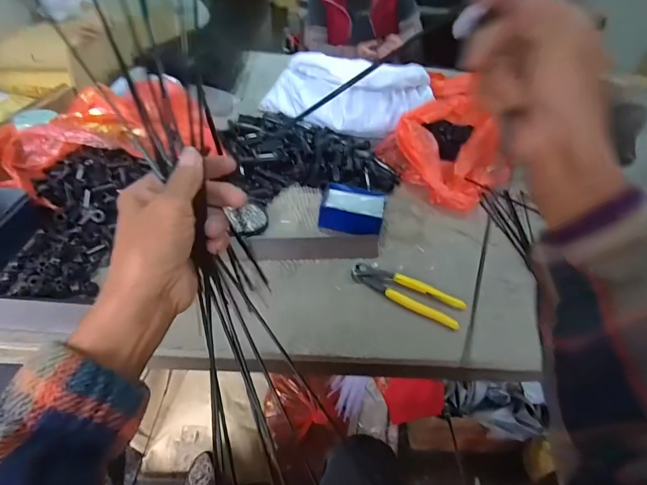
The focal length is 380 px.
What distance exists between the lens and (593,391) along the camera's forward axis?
24.8 centimetres

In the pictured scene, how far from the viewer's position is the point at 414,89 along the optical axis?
0.977 m

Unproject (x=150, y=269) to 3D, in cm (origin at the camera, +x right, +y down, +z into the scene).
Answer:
(-10.0, 1.6, 22.0)

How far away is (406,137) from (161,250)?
2.152 ft

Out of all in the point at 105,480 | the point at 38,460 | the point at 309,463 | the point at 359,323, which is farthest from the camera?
the point at 309,463

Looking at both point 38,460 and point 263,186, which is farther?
point 263,186

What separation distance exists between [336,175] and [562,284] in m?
0.541

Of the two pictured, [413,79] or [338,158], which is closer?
[338,158]

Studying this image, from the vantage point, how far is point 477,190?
75.8 centimetres

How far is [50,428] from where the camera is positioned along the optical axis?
18.6cm

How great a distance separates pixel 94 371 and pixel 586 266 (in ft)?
0.944

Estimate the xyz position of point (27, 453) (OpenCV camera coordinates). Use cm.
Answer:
(-13.3, 9.5, 17.4)

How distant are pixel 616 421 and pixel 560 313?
73 millimetres

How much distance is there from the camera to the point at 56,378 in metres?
0.191

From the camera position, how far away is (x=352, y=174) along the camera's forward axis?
0.759 meters

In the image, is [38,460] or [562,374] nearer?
[38,460]

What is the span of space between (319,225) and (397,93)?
0.463 metres

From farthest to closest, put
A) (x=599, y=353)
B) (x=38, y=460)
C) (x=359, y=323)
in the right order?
(x=359, y=323), (x=599, y=353), (x=38, y=460)

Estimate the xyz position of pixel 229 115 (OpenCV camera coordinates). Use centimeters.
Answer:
(-25.0, -34.1, 100.4)

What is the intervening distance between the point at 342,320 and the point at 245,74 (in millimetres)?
1061

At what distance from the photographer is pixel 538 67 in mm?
217

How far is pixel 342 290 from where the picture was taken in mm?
546

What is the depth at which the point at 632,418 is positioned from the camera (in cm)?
23.0
